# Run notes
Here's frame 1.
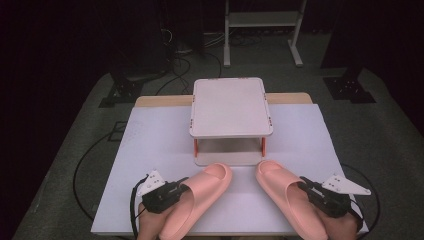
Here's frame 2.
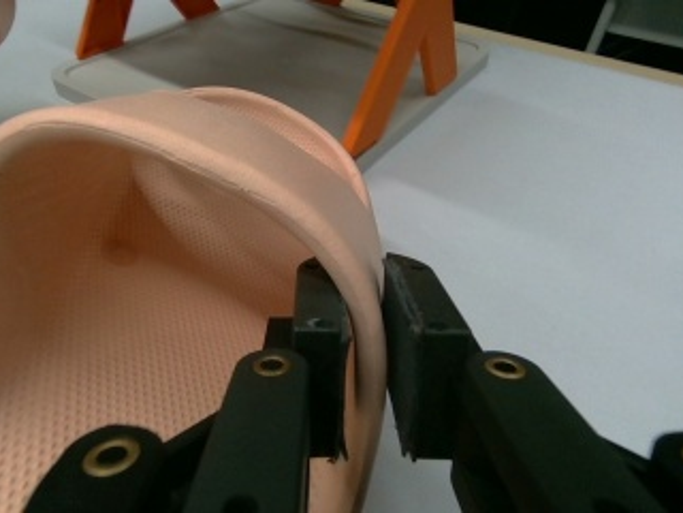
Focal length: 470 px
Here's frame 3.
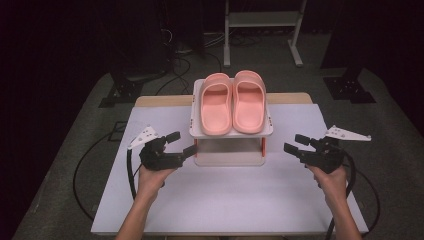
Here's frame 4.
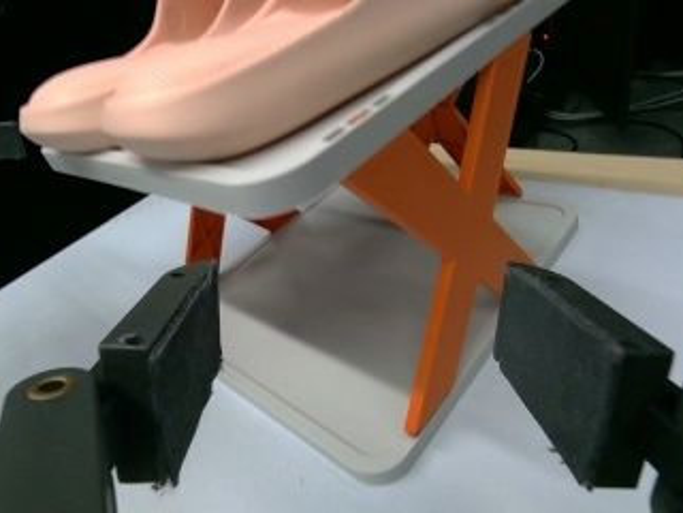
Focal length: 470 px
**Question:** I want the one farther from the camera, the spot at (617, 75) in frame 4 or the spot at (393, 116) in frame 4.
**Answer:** the spot at (617, 75) in frame 4

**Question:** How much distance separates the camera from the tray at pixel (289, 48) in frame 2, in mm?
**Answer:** The depth is 371 mm.

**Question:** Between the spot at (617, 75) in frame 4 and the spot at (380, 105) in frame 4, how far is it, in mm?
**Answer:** Just about 1641 mm.

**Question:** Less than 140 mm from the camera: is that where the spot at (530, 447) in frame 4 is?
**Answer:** No.

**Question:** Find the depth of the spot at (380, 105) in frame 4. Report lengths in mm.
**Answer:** 161 mm or so.

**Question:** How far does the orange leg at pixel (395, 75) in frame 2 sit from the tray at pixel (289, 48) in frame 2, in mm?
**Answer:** They're about 160 mm apart.

